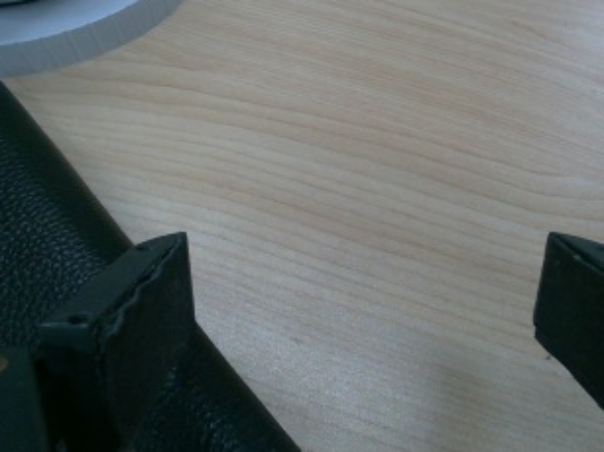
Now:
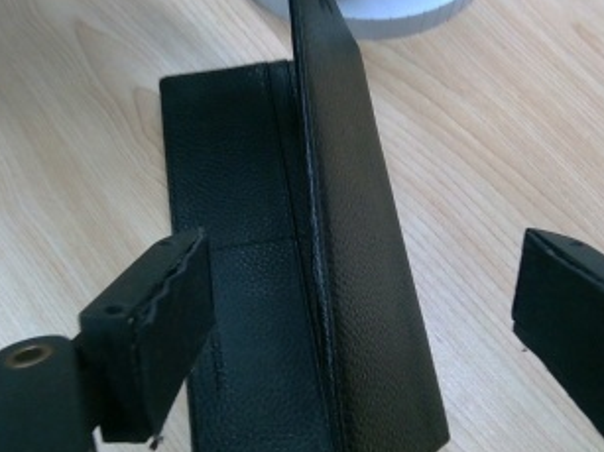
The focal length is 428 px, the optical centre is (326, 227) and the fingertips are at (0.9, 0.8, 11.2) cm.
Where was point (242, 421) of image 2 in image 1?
out of view
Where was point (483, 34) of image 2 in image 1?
[212, 13]
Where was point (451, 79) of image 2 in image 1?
[193, 61]
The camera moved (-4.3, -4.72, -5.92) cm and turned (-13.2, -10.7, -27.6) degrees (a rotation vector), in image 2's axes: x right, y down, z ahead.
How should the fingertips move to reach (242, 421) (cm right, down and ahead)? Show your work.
In image 1: out of view, so can't triangulate
Depth by eye ≈ 16.8 cm
Right of the camera = (x - centre x) · depth / focal length = (242 - 326) · 16.8 / 428 = -3.3 cm
Down from the camera = (y - centre y) · depth / focal length = (421 - 227) · 16.8 / 428 = 7.6 cm
From the fingertips = (right, down, depth) - fingertips = (-3.3, 7.6, 16.8) - (0.9, 0.8, 11.2) = (-4.2, 6.8, 5.6) cm
Between the fingers? no
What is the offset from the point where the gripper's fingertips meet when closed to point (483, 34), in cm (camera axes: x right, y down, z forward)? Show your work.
In image 1: (212, 13)
Lens distortion: small
Corrected for the turn = (212, 13) rotated by (13.2, 10.7, 27.6) degrees = (434, -138)
Shift in y = -138 - 34 = -172 px
Pixels from centre = -138 - 227 = -365 px
Depth = (focal length · move down - pixels from centre · move ahead) / shift = (428 · (-4.72) - (-365) · (-5.92)) / (-172) = (-2020.16 - 2160.8) / (-172) = -4180.96 / (-172) = 24.3 cm
Right of the camera = (x - centre x) · depth / focal length = (483 - 326) · 24.3 / 428 = 8.9 cm
Down from the camera = (y - centre y) · depth / focal length = (34 - 227) · 24.3 / 428 = -11.0 cm
From the fingertips = (right, down, depth) - fingertips = (8.9, -11.0, 24.3) - (0.9, 0.8, 11.2) = (8.0, -11.8, 13.1) cm
Between the fingers? no
